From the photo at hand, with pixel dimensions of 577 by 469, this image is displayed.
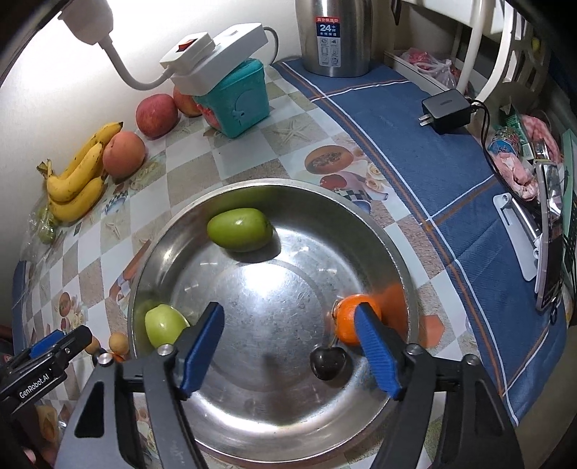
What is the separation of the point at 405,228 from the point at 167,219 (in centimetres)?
24.3

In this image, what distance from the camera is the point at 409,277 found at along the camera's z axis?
136mm

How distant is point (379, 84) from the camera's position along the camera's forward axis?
26.7cm

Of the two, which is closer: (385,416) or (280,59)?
(385,416)

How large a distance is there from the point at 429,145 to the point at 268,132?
0.665ft

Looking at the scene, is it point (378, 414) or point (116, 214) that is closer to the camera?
point (378, 414)

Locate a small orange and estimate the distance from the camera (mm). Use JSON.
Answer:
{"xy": [346, 321], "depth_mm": 134}

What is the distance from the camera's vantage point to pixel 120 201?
9.60 inches

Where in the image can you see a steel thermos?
(335, 36)

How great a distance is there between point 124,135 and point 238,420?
1.207 ft

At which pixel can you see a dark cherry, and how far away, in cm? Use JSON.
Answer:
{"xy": [327, 363], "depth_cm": 13.7}

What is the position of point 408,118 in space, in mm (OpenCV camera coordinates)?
(164, -176, 231)

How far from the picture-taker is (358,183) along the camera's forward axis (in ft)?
0.663

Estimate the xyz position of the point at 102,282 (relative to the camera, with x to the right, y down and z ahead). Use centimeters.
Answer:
(-23.5, 4.3, 20.7)

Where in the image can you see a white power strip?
[216, 54]

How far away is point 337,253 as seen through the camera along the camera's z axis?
18.0 cm

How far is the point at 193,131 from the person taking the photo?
27.0cm

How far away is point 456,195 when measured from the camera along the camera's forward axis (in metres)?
0.185

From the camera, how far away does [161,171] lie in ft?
0.816

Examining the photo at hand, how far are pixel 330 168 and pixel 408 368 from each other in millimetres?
195

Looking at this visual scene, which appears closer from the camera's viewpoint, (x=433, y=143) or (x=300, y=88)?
(x=433, y=143)

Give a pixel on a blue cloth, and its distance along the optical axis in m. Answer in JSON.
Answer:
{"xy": [415, 152], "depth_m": 0.210}
